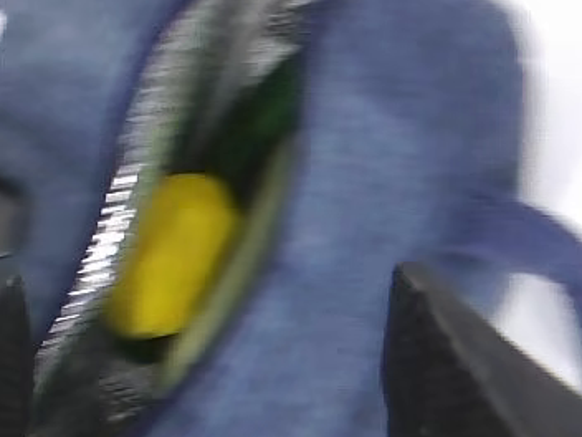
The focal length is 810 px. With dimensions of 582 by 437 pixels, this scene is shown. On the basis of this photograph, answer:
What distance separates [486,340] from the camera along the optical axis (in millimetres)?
99

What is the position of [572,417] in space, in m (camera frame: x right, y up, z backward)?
(0.027, -0.019, -0.085)

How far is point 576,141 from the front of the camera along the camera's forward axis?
0.33 meters

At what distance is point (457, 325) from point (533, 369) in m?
0.01

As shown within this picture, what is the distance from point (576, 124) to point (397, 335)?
247 millimetres

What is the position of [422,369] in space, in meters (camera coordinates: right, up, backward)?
(0.016, -0.018, -0.104)

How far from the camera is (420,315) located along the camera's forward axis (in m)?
0.10

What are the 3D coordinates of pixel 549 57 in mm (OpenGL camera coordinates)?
(105, 67, -342)

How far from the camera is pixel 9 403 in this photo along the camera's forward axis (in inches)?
4.22

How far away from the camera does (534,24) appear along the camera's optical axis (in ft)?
1.14

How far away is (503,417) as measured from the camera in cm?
8.4

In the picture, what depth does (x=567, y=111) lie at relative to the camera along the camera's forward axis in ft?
1.10

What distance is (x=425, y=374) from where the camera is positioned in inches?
4.06

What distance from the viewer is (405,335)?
11.0 cm
